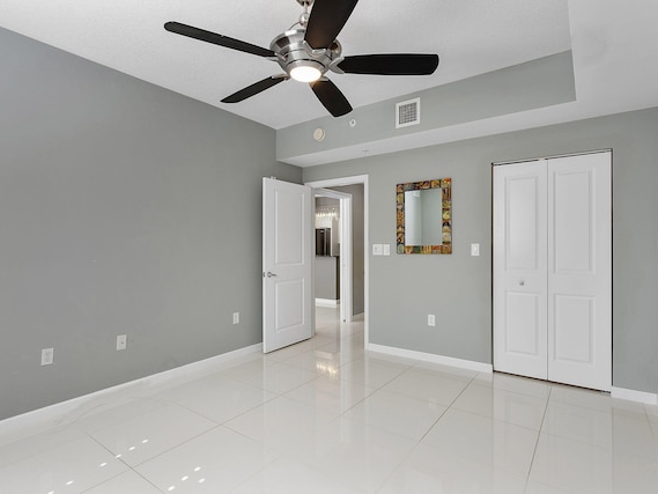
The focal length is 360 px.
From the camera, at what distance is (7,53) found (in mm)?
2347

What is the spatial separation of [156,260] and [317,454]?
213cm

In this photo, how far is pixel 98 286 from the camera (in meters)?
2.78

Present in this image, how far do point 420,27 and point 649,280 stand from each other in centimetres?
251

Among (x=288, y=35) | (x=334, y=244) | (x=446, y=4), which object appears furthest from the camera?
(x=334, y=244)

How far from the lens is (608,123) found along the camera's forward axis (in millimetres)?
2939

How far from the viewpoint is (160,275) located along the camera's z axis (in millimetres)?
3209

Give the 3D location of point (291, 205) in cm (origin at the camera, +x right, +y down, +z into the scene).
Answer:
(-45, -50, 435)

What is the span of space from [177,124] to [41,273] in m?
1.70

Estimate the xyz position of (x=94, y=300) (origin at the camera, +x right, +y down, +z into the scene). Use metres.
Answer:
(-1.83, 0.41, 2.76)

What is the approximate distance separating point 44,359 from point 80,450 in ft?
2.57

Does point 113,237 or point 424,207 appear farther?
point 424,207

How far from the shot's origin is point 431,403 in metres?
2.79

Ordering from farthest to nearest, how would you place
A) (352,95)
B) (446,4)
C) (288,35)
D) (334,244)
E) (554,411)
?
(334,244) > (352,95) > (554,411) > (446,4) > (288,35)

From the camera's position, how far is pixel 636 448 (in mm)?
2183

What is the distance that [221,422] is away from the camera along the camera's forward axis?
244 centimetres

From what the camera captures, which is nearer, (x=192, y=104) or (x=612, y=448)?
(x=612, y=448)

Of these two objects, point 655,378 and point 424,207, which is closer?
point 655,378

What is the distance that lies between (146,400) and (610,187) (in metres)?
3.99

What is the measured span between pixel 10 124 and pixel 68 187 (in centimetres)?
51

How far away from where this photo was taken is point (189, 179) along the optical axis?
3.44 meters

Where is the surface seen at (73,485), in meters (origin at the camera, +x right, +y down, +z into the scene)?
(-1.29, 1.20, 1.78)

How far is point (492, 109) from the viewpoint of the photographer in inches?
117
